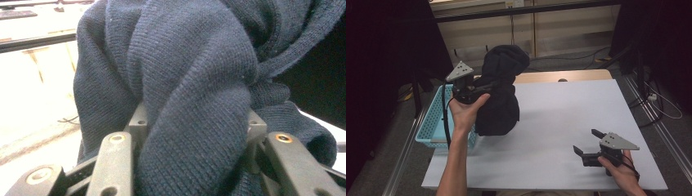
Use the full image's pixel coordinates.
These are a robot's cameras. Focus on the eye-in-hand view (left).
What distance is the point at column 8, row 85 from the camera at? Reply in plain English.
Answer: The point at column 8, row 85 is at a depth of 110.2 centimeters.
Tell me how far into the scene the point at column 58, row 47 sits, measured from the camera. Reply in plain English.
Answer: The distance from the camera to the point at column 58, row 47 is 122.0 centimeters.
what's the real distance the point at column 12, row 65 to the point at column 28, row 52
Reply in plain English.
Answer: distance from the point at column 12, row 65 to the point at column 28, row 52 is roughly 12.0 centimeters
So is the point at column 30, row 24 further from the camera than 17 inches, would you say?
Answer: yes
